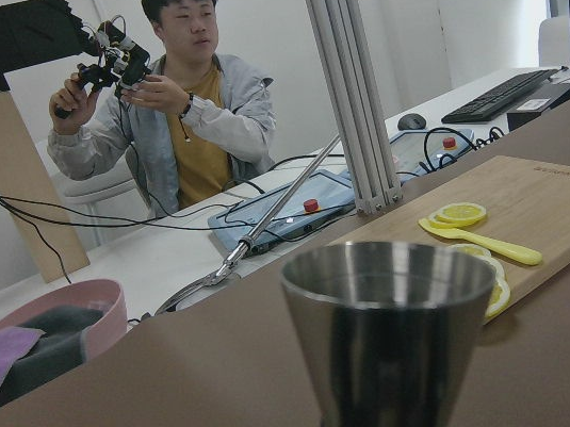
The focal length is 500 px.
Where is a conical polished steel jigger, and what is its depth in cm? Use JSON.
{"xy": [388, 314], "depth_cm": 11.7}
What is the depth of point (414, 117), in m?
1.442
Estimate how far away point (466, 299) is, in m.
0.118
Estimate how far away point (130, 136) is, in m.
1.479
